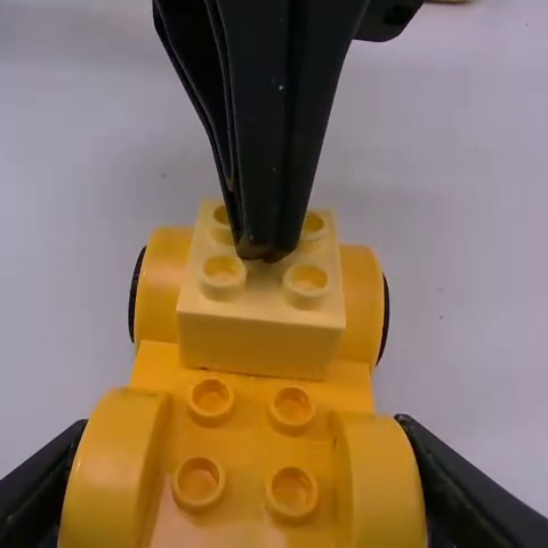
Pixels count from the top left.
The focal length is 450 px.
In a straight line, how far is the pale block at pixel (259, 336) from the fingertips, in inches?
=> 1.0
